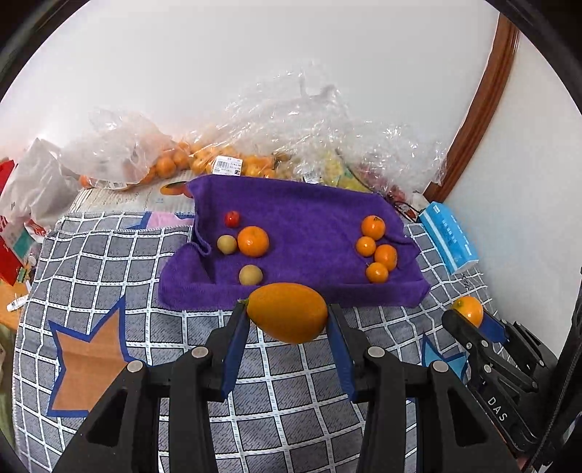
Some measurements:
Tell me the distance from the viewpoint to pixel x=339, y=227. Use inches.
15
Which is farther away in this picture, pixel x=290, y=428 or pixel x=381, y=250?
pixel x=381, y=250
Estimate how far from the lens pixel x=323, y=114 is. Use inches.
15
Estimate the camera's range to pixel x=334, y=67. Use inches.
13
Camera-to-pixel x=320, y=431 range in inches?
7
